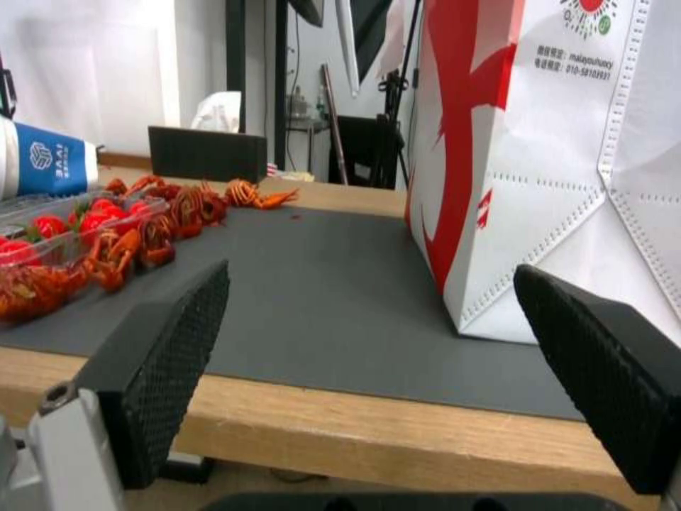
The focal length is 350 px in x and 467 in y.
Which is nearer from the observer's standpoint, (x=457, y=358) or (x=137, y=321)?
(x=137, y=321)

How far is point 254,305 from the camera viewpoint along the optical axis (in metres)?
0.284

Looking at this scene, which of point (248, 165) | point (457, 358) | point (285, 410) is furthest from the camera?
point (248, 165)

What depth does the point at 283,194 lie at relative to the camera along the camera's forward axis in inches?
23.20

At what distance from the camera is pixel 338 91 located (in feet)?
9.079

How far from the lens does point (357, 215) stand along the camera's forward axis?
56.9 centimetres

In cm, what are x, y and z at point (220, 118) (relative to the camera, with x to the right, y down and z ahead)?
(-26.8, -22.7, 75.7)

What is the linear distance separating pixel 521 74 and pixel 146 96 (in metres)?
0.816

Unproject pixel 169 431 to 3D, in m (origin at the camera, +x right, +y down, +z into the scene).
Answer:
(-0.043, 0.033, 0.085)

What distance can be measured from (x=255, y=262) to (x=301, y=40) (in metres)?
2.652

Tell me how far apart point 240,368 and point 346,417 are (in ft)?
0.237

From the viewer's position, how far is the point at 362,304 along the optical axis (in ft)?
0.969

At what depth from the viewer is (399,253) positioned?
1.377ft

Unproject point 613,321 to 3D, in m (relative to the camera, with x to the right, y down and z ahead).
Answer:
(0.069, 0.013, 0.086)

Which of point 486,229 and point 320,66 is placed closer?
point 486,229

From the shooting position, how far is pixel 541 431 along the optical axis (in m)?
0.183

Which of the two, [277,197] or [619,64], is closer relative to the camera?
[619,64]

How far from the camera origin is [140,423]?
0.073m

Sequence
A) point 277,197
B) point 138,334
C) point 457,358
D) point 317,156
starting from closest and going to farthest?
point 138,334 → point 457,358 → point 277,197 → point 317,156

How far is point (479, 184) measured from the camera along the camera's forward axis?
0.781ft

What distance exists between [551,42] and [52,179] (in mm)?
621

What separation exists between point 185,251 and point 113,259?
0.310ft

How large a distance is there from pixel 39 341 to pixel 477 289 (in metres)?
0.307
